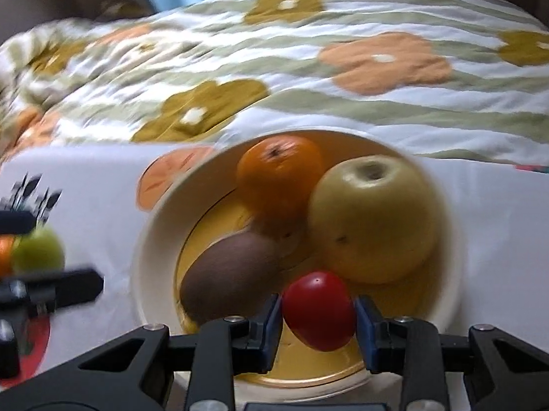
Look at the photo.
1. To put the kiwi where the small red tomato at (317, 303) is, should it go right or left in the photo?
right
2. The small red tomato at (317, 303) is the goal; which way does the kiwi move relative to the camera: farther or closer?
closer
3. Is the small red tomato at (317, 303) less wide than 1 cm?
no
